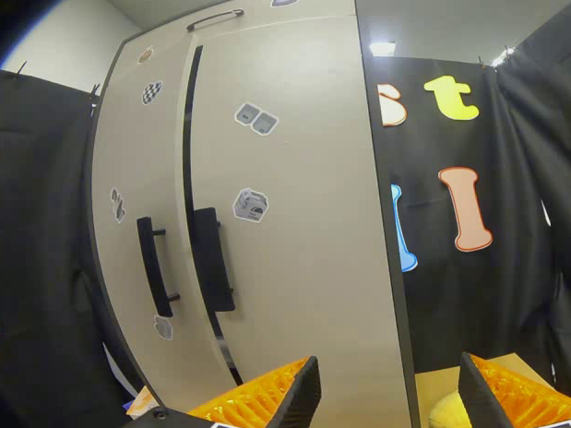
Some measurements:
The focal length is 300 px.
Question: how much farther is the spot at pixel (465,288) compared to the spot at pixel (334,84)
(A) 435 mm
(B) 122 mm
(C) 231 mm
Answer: A

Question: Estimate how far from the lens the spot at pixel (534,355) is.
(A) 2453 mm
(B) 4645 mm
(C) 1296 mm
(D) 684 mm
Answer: D

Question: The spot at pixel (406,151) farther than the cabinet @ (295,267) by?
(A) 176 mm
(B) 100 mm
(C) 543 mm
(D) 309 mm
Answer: C

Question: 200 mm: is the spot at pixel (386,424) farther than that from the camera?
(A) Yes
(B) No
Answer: A

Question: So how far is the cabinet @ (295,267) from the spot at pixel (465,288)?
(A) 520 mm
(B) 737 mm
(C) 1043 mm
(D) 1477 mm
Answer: B

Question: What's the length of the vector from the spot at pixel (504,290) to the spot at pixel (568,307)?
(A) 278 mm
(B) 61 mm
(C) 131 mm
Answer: A

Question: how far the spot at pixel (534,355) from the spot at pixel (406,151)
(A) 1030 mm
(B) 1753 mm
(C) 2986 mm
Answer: A

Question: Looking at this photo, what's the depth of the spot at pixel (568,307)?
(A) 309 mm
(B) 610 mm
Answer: B

